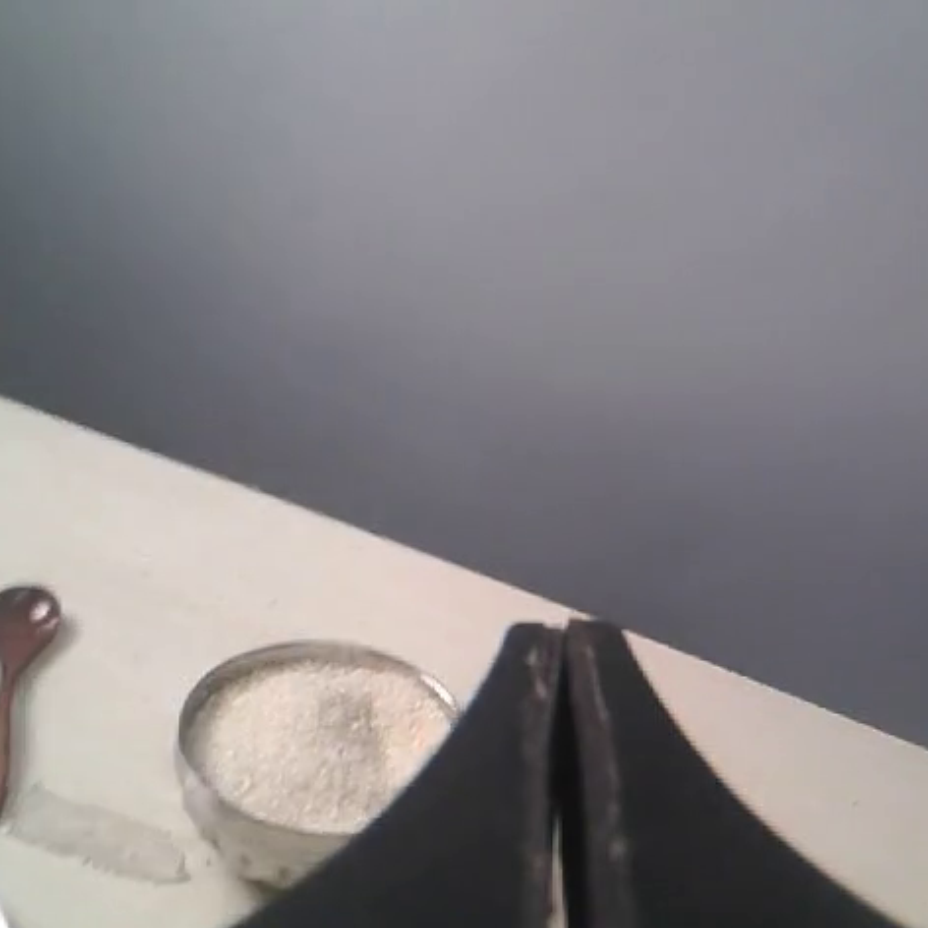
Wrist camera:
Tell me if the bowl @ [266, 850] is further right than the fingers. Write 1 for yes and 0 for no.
0
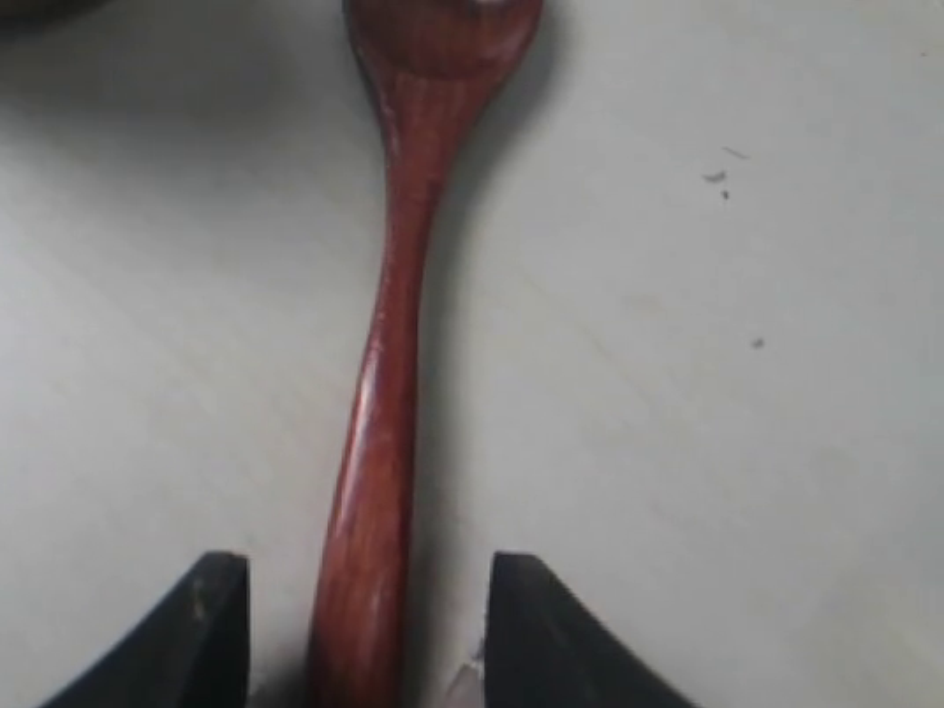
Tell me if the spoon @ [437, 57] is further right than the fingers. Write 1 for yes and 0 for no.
1
